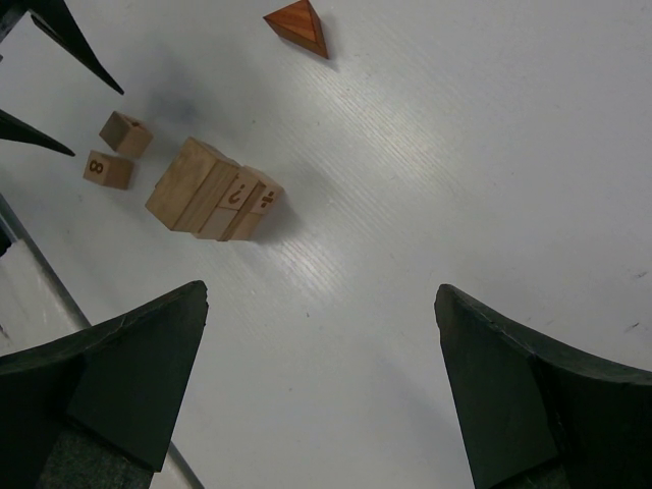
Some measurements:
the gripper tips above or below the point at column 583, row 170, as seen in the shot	Below.
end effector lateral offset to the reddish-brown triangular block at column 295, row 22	2.9 cm to the left.
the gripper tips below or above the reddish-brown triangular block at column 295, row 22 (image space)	Below.
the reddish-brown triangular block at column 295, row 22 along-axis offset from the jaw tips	26.8 cm.
